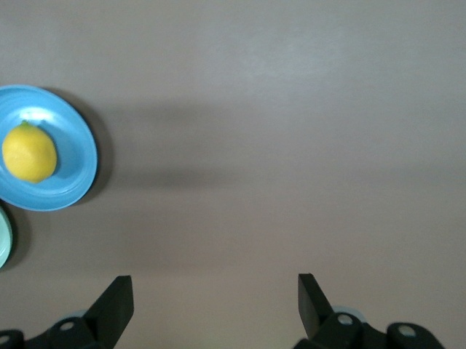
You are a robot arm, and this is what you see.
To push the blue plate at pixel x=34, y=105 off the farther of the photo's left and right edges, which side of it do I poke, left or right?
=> Left
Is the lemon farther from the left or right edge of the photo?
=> Right
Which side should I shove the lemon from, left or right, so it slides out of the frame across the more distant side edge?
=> Left
